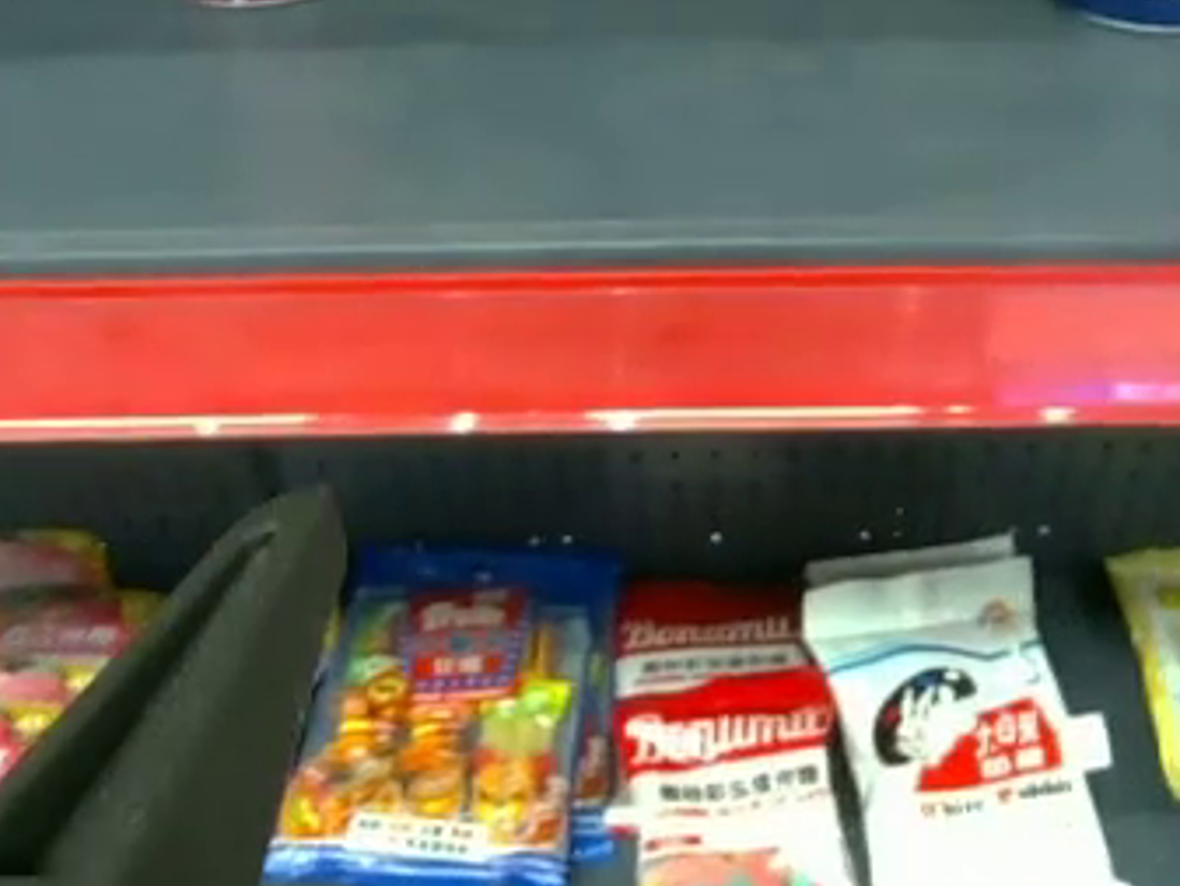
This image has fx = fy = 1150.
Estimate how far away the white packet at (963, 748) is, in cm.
64.6
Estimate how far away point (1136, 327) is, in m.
0.281
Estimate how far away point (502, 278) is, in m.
0.278
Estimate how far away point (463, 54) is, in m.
0.382
